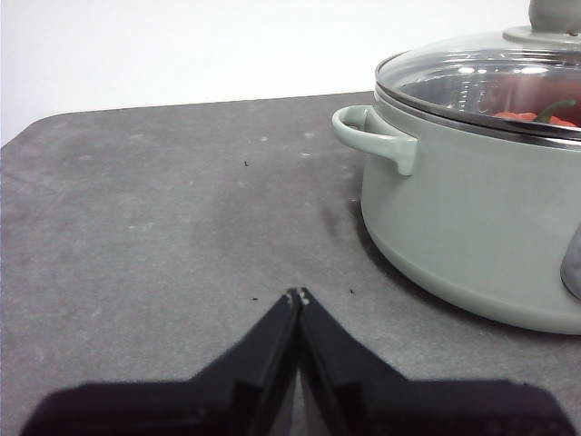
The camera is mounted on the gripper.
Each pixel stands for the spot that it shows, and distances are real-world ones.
distance from point (513, 214) to point (50, 391): 28cm
point (353, 239) → point (400, 368) length: 14cm
Distance (point (209, 368), point (235, 319)): 21cm
point (209, 368) compared to point (50, 391), nearer: point (209, 368)
point (431, 244) range from camera: 26cm
estimated depth of point (235, 319): 29cm
